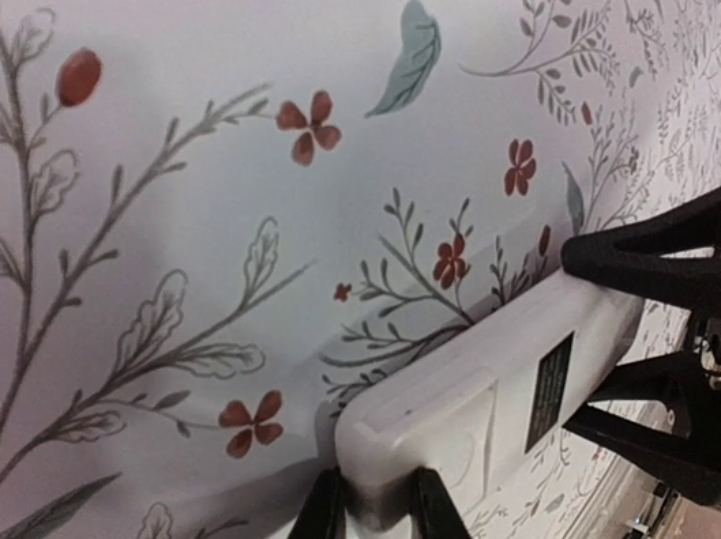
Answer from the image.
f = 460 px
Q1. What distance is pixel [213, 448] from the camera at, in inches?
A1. Approximately 3.1 in.

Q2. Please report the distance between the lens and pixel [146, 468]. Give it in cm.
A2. 7.0 cm from the camera.

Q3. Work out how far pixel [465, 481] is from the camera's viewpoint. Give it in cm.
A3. Estimated at 10.5 cm.

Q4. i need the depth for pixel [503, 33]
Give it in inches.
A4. Looks like 4.1 in.

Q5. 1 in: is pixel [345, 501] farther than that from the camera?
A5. Yep

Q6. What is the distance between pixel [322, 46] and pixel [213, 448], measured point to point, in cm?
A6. Around 7.4 cm, point to point.

